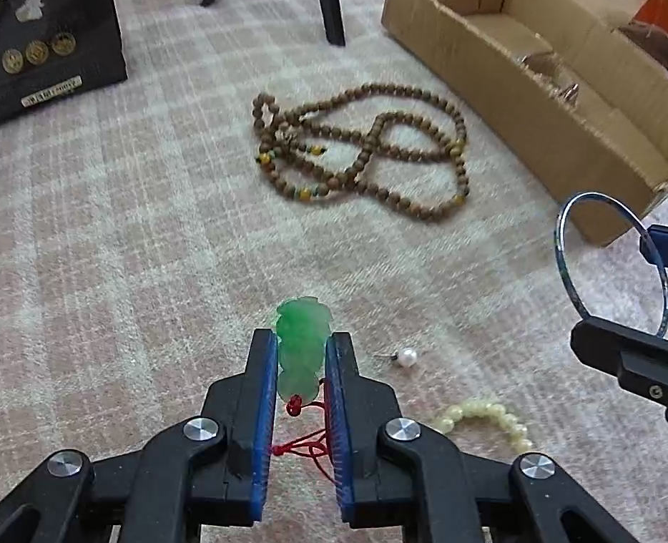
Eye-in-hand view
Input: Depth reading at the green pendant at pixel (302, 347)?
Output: 12.2 cm.
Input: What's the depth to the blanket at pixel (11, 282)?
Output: 18.5 cm.
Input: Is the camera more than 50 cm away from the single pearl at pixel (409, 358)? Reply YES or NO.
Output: NO.
